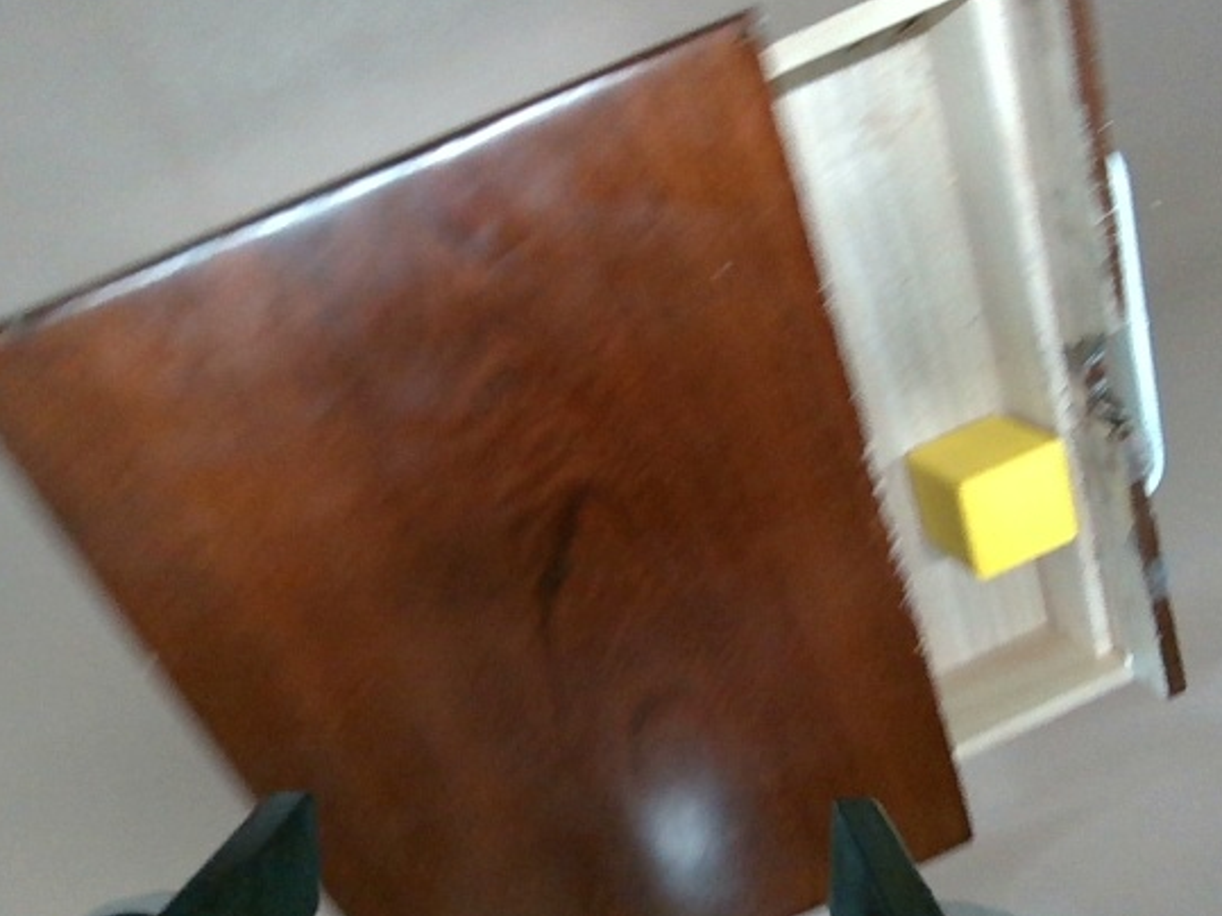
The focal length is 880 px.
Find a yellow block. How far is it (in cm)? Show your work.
Location: (991, 495)
Edges: (920, 524), (1068, 465)
Apparent size = sqrt((1068 - 920)^2 + (524 - 465)^2) = 159 px
Real size ≈ 6.7 cm
Distance from the camera = focal length * real size / apparent size = 880 * 6.7 / 159 = 37.1 cm
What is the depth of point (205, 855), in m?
0.574
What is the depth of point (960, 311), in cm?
38.8
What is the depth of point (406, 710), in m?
0.317
